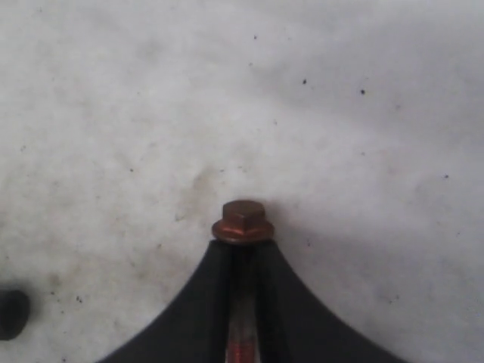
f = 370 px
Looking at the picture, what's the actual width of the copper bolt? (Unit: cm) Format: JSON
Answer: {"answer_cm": 1.6}
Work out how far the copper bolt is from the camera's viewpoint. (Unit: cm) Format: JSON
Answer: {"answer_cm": 11.1}
